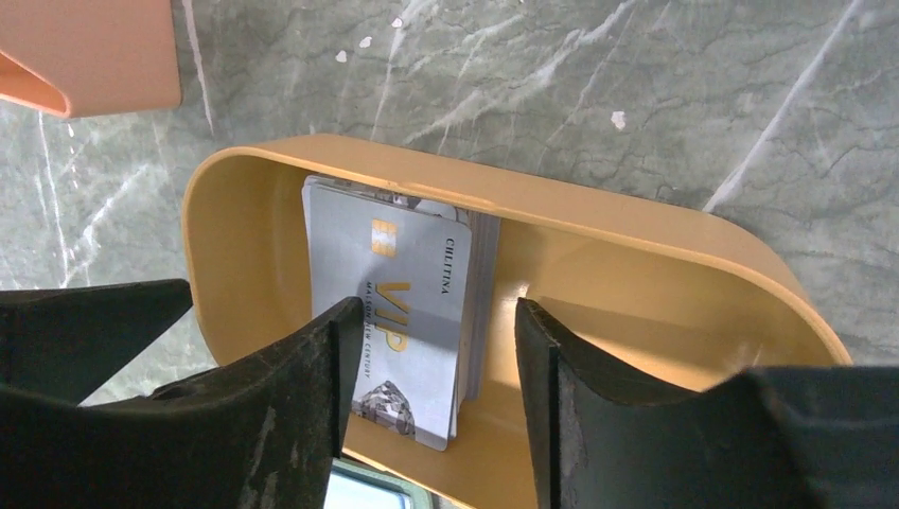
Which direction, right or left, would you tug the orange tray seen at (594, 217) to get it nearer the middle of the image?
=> left
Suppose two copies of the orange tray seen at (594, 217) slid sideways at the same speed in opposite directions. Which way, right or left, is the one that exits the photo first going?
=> right
